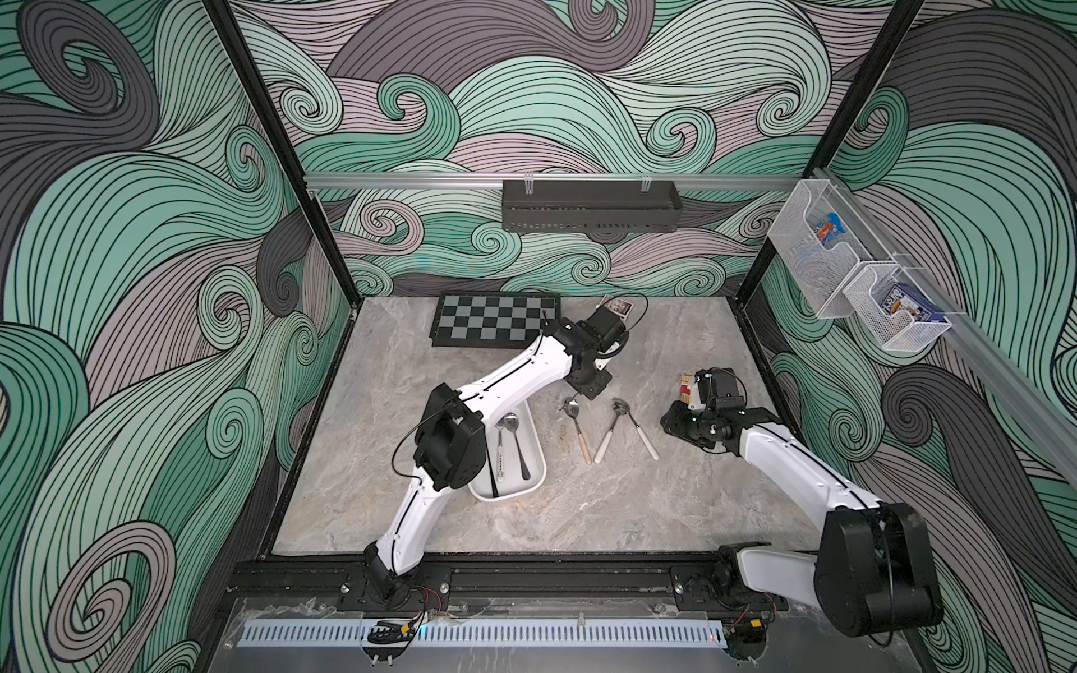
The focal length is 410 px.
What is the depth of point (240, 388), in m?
0.793
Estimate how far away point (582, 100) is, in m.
0.854
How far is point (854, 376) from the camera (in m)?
0.860
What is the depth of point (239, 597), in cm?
74.3
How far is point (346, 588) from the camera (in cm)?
74.0
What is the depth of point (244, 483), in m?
0.802
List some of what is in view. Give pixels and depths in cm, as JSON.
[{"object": "wooden handle steel spoon", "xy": [571, 406], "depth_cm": 97.3}, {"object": "aluminium back rail", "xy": [554, 178], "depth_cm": 95.3}, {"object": "blue card pack in bin", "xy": [898, 296], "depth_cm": 68.6}, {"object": "white slotted cable duct", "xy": [512, 632], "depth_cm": 71.2}, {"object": "blue red item in bin", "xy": [828, 231], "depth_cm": 84.8}]
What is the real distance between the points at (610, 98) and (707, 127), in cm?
23.0
